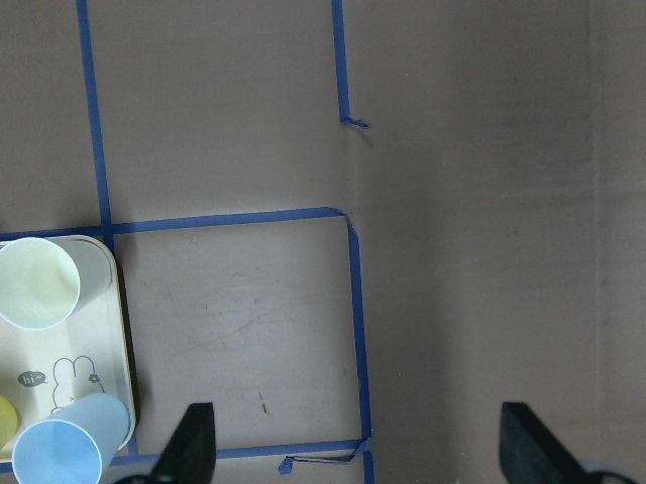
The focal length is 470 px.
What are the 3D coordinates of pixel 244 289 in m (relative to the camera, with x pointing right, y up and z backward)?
(-0.082, -0.048, -0.464)

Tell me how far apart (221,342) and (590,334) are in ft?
1.222

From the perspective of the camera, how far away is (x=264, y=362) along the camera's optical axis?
18.51 inches

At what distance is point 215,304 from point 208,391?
9.1 centimetres

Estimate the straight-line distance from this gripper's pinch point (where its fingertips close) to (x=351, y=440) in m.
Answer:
0.349

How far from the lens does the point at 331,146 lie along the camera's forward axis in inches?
17.78

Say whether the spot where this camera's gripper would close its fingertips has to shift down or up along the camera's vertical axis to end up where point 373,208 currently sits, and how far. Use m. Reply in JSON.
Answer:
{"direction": "up", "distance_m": 0.091}

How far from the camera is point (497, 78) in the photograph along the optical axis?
0.447 metres

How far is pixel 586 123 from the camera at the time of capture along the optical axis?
451 mm

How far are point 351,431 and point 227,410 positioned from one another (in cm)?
12.8

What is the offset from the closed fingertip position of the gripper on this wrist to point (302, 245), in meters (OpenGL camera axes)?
(-0.036, 0.054, -0.300)

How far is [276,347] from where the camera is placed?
469 mm

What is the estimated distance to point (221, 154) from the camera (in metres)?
0.452

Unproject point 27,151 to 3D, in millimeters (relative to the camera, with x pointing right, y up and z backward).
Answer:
(-290, 87, -451)

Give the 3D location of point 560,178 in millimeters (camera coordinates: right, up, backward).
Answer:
(228, 61, -456)

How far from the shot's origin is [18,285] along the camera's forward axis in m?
0.437

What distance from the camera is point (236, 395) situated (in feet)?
1.552

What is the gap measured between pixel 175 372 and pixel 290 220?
0.194m

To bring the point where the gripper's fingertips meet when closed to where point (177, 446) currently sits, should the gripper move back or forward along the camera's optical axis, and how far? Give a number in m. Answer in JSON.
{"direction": "back", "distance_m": 0.043}

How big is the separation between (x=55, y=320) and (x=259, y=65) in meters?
0.302

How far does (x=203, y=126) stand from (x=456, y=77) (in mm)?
247

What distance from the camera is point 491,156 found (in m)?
0.454
